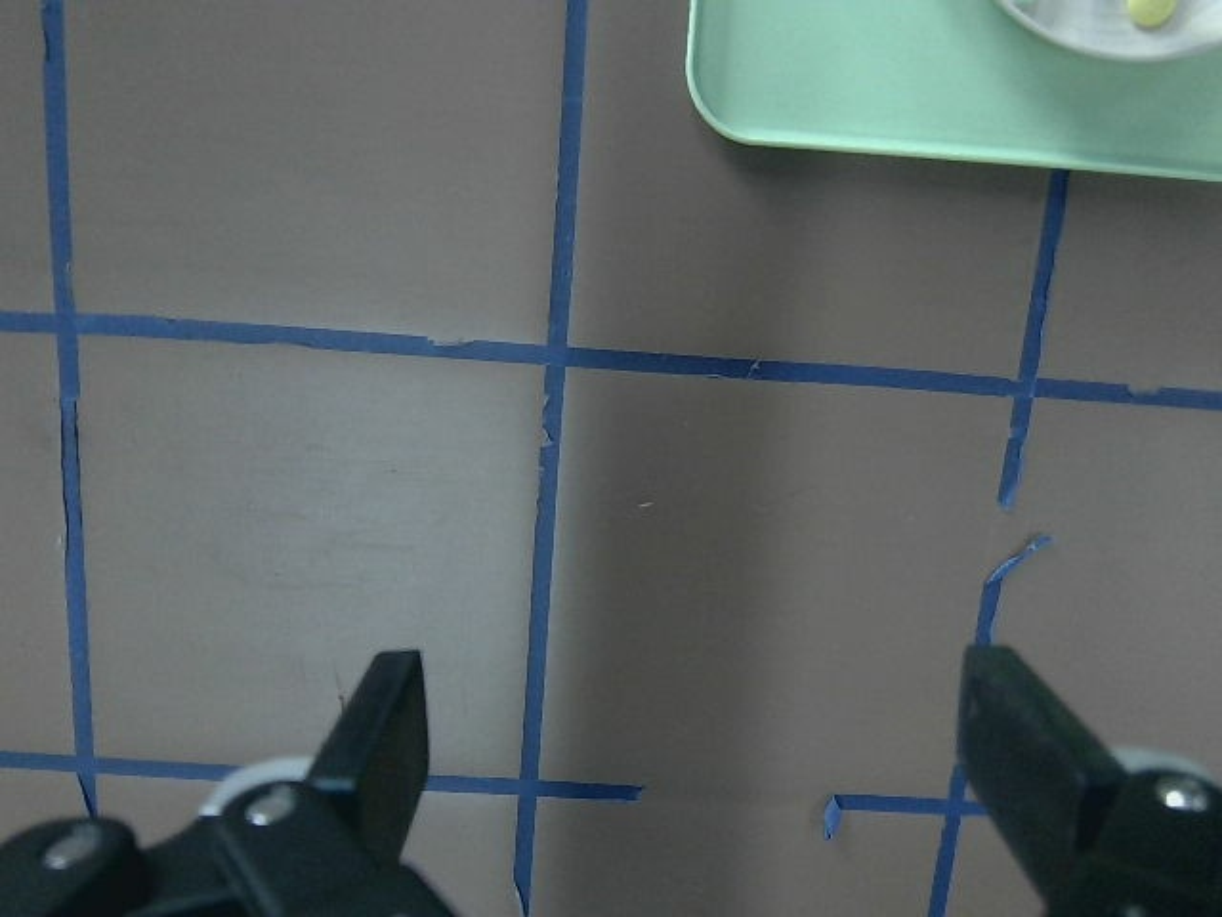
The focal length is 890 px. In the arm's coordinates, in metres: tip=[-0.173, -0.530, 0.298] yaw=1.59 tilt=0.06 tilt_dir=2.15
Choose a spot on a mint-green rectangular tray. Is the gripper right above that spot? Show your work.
Mint-green rectangular tray: at (902, 77)
Where the gripper would land: (631, 431)
Offset right in the picture ≈ 0.131 m
Offset up in the picture ≈ 0.168 m
Picture right, in the arm's axes = (cos(yaw), sin(yaw)) = (cos(1.59), sin(1.59)) = (-0.019, 1.000)
Picture up, in the arm's axes = (-sin(yaw), cos(yaw)) = (-1.000, -0.019)
Move = offset right × picture right + offset up × picture up = 0.131 × (-0.019, 1.000) + 0.168 × (-1.000, -0.019) = (-0.170, 0.128) m
Goal = tip + move = (-0.173, -0.530) + (-0.170, 0.128) = (-0.343, -0.402) m
Distance to move = √((-0.170)² + 0.128²) = 0.213 m
Lined up (within 0.02 m)? 0.213 ≥ 0.02, so no
